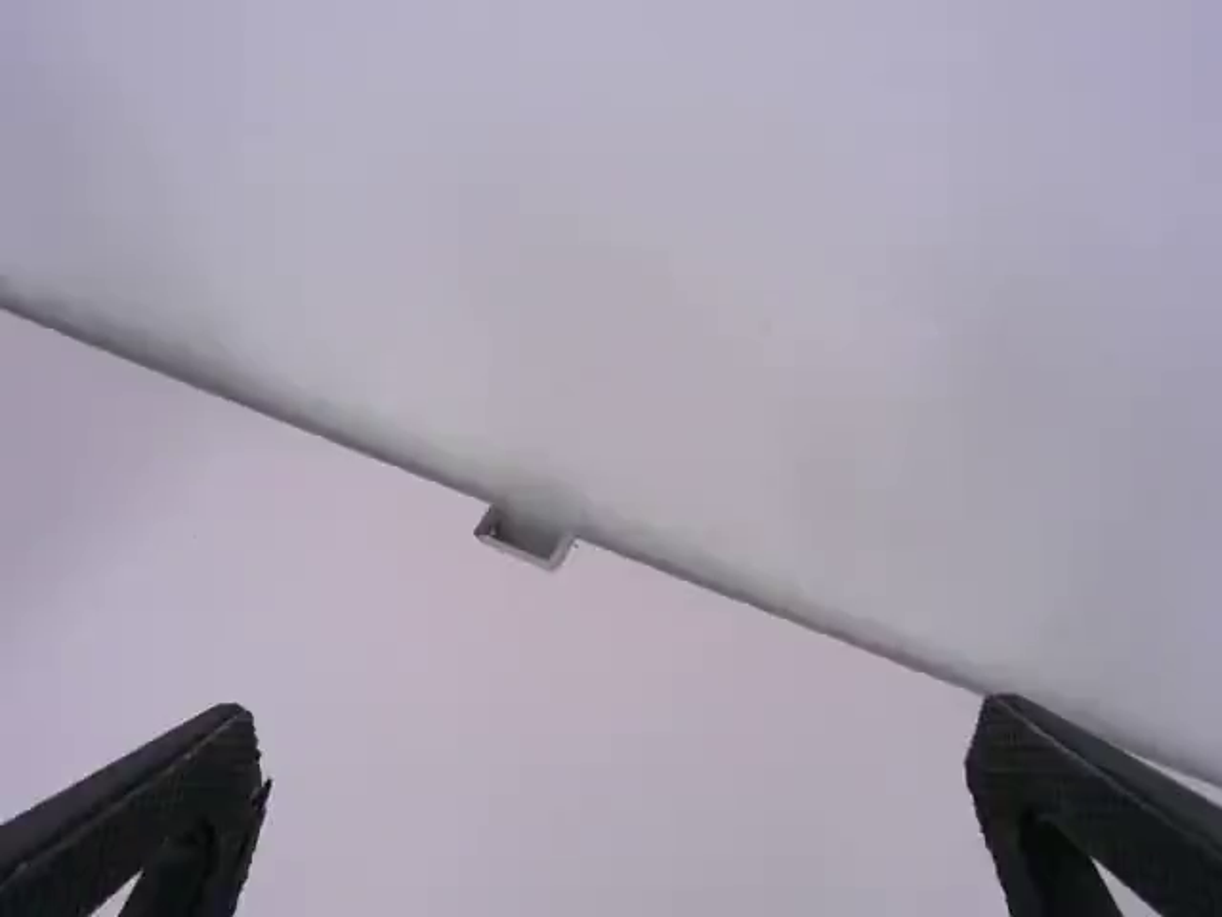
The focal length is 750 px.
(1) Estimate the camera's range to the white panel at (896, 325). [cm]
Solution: Looks like 34.8 cm.
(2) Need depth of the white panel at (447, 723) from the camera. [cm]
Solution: That's 43.2 cm.
